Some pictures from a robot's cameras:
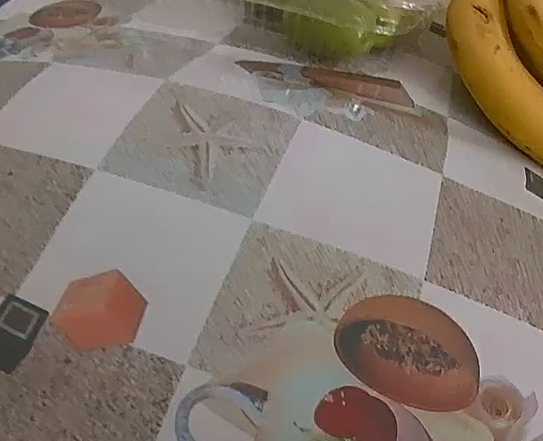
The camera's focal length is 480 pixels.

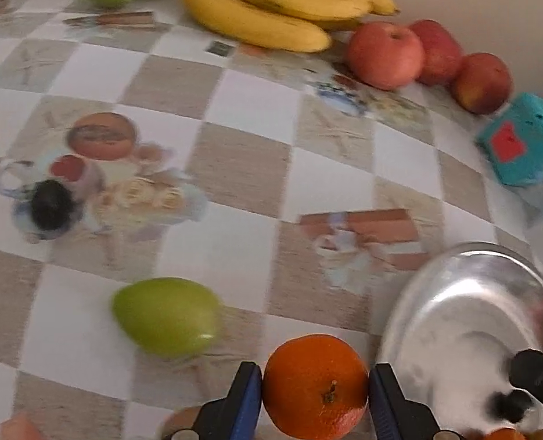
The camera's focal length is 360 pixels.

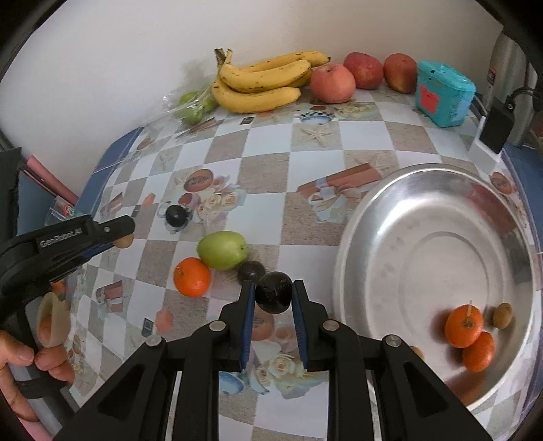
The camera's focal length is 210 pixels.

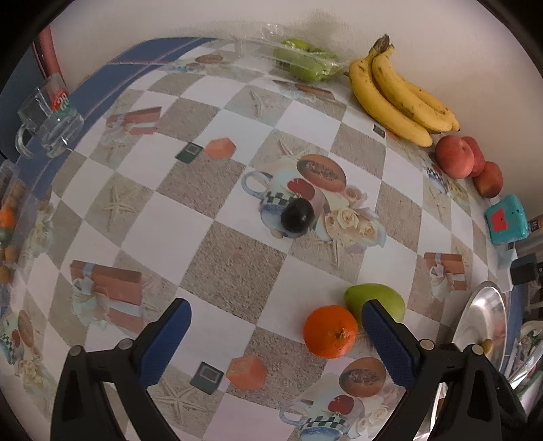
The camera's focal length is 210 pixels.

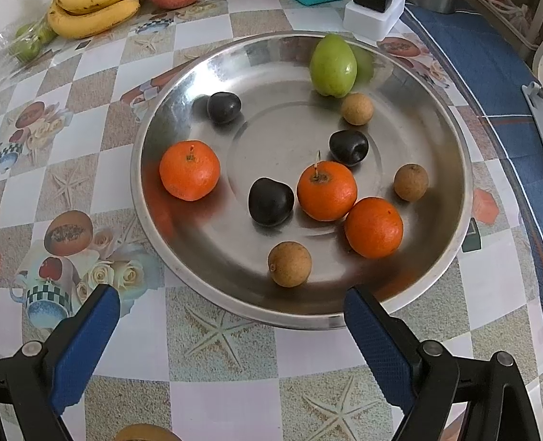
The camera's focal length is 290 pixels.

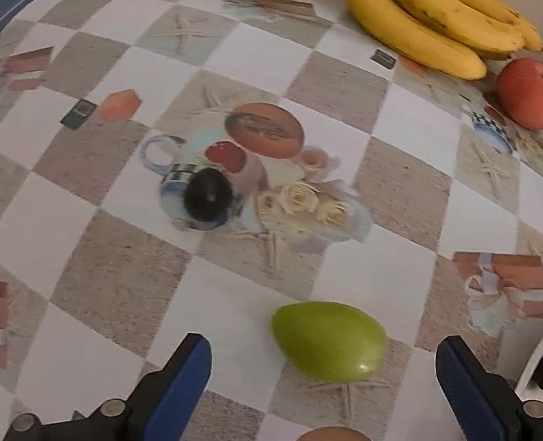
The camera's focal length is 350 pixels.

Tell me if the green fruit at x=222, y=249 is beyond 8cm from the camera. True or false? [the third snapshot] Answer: True.
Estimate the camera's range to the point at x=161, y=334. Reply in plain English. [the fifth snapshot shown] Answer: It's roughly 16.5cm from the lens.
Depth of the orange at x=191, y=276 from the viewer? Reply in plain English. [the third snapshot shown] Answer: 18.3cm.
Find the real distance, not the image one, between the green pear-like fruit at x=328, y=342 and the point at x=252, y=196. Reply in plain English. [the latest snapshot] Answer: Around 9.6cm.
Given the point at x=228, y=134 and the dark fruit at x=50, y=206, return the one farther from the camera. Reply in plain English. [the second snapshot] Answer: The point at x=228, y=134 is more distant.
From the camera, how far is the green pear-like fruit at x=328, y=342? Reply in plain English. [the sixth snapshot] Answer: 13.8cm from the camera.
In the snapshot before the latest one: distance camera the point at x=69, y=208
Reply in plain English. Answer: 20.1cm.
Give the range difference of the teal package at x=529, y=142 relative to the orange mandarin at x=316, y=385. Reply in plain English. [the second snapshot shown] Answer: Around 17.7cm, I think.
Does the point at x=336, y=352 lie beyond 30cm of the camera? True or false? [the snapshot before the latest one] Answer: False.
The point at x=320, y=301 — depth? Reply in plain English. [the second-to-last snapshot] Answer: Close to 15.8cm.
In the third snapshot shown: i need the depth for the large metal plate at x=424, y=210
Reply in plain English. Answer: 16.8cm or so.
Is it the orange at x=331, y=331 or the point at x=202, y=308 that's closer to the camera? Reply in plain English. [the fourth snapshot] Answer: The orange at x=331, y=331, it seems.
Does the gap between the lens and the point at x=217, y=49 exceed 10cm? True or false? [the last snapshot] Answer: True.
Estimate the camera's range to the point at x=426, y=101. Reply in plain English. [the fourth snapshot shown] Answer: It's roughly 20.9cm from the lens.
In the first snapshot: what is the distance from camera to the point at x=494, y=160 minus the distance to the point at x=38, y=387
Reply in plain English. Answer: Around 9.8cm deeper.
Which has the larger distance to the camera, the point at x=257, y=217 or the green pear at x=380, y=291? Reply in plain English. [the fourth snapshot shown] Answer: The point at x=257, y=217 sits farther back.
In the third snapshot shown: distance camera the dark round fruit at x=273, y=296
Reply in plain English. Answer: About 11.5cm.
